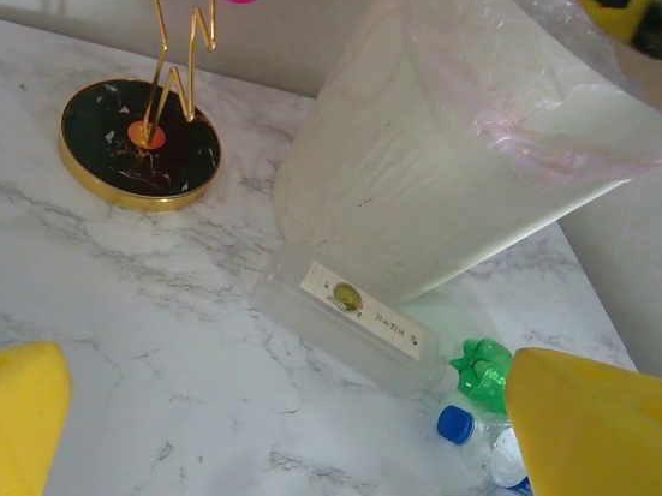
alignment move for the blue-capped bottle at 485,438?
=> Aiming the tool tip at the blue-capped bottle at 485,438 without moving forward requires 0.193 m right and 0.336 m down.
In this image, how far are the gripper's fingertips from the green bottle at 483,364?
=> Distance from the fingertips to the green bottle at 483,364: 0.412 m.
Tool tip moves 0.38 m along its heading. Still short of the blue-capped bottle at 485,438 afterwards?
=> no
